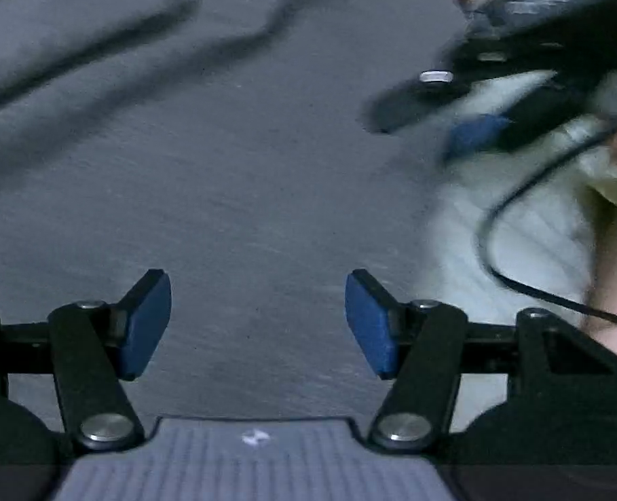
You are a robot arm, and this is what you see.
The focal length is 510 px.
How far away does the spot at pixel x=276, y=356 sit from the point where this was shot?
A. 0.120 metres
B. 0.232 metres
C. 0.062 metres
B
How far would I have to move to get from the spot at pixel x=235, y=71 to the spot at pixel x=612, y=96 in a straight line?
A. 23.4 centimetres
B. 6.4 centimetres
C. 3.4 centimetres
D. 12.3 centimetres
A
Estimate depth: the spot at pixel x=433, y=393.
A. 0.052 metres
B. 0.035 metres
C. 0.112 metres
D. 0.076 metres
D
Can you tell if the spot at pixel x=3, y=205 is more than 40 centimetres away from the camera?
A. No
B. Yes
A
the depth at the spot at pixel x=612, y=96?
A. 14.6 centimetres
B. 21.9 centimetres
B
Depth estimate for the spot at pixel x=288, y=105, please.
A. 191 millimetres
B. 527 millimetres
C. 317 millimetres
C
